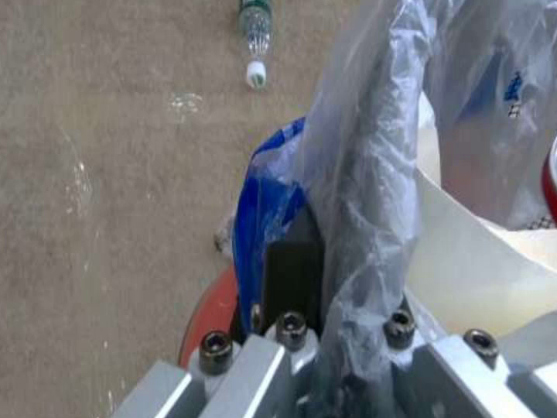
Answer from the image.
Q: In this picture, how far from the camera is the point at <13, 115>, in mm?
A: 489 millimeters
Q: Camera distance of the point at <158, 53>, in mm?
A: 613 millimeters
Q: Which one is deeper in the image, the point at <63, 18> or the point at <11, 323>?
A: the point at <63, 18>
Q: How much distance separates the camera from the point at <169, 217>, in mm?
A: 519 millimeters
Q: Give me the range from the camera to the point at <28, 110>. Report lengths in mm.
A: 500 millimeters
